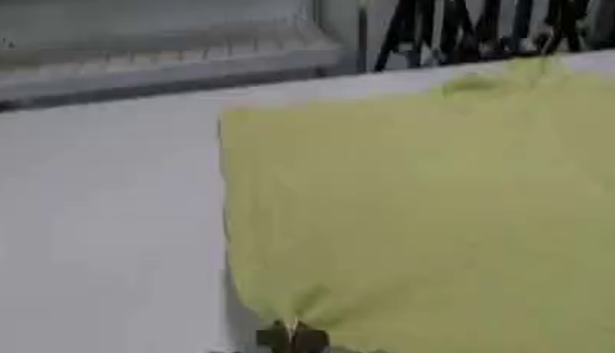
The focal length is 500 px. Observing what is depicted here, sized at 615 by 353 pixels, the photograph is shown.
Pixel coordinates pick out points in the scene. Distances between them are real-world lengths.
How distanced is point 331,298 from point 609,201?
0.220m

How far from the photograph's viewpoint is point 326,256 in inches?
12.45

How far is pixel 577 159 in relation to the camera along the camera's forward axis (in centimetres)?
43.2

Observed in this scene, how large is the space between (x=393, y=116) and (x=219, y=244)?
0.259 meters

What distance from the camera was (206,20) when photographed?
4.588 ft

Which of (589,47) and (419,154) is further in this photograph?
(589,47)

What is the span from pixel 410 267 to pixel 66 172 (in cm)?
33.5

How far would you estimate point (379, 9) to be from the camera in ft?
4.736

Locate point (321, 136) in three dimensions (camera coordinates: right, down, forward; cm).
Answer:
(1.2, -3.7, 48.2)

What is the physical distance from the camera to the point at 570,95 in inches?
22.16

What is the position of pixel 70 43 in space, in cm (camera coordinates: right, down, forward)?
(-63.8, -35.9, 132.4)

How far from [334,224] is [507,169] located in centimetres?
16.2

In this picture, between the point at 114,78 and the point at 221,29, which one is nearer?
the point at 114,78

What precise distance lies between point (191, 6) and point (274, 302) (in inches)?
49.73

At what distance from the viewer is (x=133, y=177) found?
44.4 cm

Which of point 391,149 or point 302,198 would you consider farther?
point 391,149

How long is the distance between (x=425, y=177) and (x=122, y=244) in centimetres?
23.7

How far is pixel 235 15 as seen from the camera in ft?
4.623

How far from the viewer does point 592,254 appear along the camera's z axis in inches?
12.41

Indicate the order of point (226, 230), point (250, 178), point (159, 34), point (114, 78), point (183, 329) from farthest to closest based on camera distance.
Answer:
1. point (159, 34)
2. point (114, 78)
3. point (250, 178)
4. point (226, 230)
5. point (183, 329)

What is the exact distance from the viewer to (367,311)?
27.1cm

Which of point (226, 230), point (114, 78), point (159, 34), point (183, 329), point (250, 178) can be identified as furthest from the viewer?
point (159, 34)

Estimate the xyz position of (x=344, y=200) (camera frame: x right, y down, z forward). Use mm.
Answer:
(27, 18, 379)
